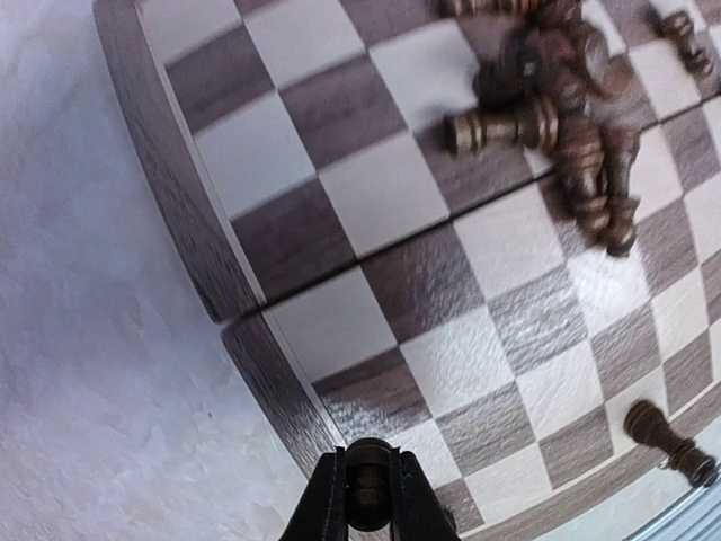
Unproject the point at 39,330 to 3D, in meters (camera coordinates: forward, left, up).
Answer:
(0.150, 0.159, -0.029)

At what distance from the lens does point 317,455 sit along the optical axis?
0.129 metres

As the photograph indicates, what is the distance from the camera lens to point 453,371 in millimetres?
124

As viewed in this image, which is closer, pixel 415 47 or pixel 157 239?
pixel 415 47

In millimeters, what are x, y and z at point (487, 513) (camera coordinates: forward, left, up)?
(134, -50, -97)

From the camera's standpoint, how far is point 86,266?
146mm

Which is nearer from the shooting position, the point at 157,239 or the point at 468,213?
the point at 468,213

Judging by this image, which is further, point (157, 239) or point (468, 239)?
point (157, 239)

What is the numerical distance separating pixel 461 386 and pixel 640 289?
76 millimetres

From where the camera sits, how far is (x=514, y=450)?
0.129 m

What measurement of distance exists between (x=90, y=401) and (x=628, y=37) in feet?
0.918

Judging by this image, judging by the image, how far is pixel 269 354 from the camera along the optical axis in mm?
123

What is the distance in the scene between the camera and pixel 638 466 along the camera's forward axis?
0.132 m

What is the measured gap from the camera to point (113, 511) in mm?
165

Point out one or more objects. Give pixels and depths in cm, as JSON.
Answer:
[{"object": "board", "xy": [372, 214], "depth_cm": 11.7}]

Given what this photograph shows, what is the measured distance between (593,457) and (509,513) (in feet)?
0.135

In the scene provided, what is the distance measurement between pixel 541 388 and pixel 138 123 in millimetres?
166

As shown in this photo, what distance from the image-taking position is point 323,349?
0.123m
